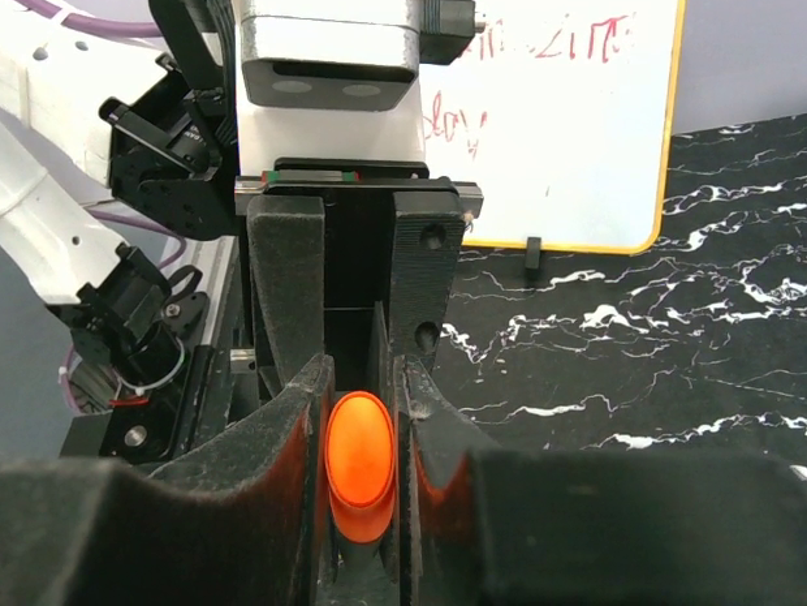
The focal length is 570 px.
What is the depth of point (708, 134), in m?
0.663
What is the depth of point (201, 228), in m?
0.282
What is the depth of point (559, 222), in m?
0.546
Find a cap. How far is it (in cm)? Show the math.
Pixel: (361, 443)
Edges: (361, 391), (361, 542)
Size in the image = 542 - 391 = 151 px
Physical size ~ 3.2 cm
Depth = focal length * physical size / size in the image = 570 * 3.2 / 151 = 12.1 cm
